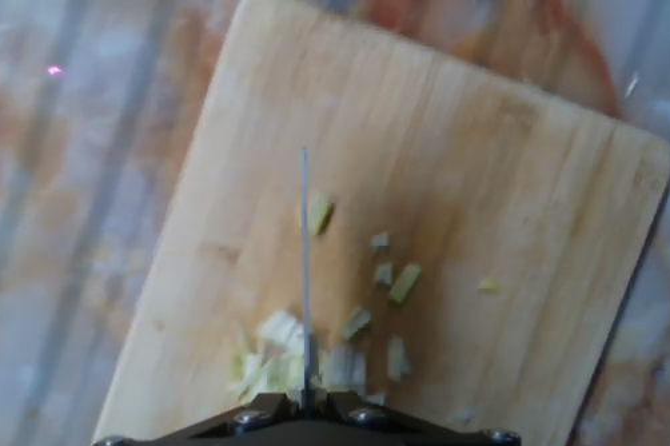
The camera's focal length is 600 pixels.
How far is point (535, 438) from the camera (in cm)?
32.3
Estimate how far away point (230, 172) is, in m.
0.296
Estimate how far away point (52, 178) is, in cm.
30.8
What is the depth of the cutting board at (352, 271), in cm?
31.2
